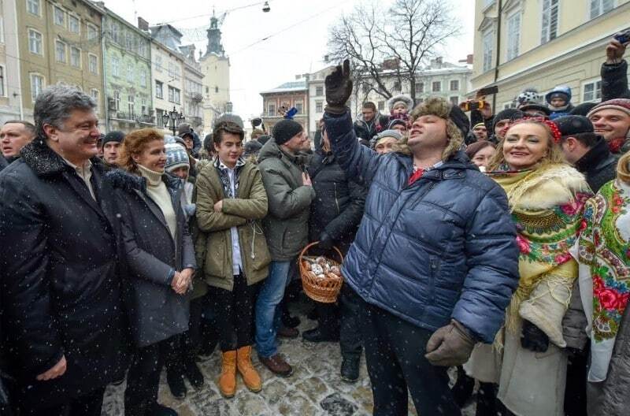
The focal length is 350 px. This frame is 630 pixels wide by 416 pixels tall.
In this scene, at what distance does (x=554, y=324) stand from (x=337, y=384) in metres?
1.84

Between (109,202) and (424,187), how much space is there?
1877 mm

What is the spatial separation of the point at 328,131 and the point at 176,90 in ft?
172

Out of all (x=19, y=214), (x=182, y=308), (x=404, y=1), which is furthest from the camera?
(x=404, y=1)

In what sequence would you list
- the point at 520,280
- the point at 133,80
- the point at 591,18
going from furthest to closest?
the point at 133,80 → the point at 591,18 → the point at 520,280

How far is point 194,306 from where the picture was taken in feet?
10.4

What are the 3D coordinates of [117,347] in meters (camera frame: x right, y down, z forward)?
(-1.21, 0.86, 2.17)

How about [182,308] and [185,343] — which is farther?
[185,343]

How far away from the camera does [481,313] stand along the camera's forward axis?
172cm

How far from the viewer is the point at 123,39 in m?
36.3

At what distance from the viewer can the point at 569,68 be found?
12.3 meters

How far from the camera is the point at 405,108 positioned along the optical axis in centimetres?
624

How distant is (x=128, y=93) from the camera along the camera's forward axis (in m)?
37.3

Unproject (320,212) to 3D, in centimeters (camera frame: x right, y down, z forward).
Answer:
(5, 4, 354)

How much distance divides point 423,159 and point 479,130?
401cm

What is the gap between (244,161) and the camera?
3125 mm

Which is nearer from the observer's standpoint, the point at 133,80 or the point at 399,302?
the point at 399,302

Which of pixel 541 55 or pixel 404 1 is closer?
pixel 541 55

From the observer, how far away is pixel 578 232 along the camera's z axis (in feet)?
6.70

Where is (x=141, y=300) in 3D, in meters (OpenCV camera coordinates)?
(-1.18, 0.63, 2.42)

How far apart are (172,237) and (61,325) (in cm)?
86

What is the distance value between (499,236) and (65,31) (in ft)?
121

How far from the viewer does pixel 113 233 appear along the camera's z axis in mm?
2096
